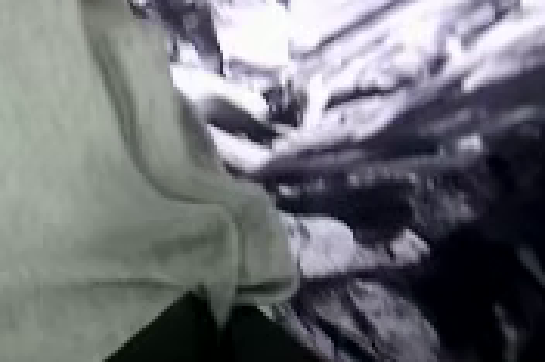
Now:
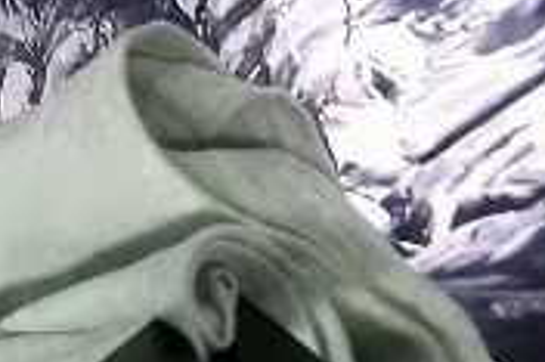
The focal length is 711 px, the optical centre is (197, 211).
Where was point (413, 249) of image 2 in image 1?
[285, 130]
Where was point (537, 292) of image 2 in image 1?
[388, 163]
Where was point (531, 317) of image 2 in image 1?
[380, 184]
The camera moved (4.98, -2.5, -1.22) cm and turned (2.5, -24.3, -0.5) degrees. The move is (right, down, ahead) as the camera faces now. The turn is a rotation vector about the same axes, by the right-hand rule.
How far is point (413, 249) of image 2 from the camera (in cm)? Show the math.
Match in image 1: (285, 130)
Lens distortion: small
Without the rotation = (285, 130) rotated by (-2.5, 24.3, 0.5) degrees = (630, 154)
Shift in x = 630 - 413 = 217 px
Pixels from centre = 630 - 197 = 433 px
Depth = (focal length * move right - pixels from centre * move ahead) / shift = (711 * 4.98 - 433 * (-1.22)) / 217 = (3540.78 - (-528.26)) / 217 = 4069.04 / 217 = 18.8 cm
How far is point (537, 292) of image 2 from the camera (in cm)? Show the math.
Match in image 1: (388, 163)
Lens distortion: small
Without the rotation = (388, 163) rotated by (-2.5, 24.3, 0.5) degrees = (779, 190)
Shift in x = 779 - 537 = 242 px
Pixels from centre = 779 - 197 = 582 px
Depth = (focal length * move right - pixels from centre * move ahead) / shift = (711 * 4.98 - 582 * (-1.22)) / 242 = (3540.78 - (-710.04)) / 242 = 4250.82 / 242 = 17.6 cm
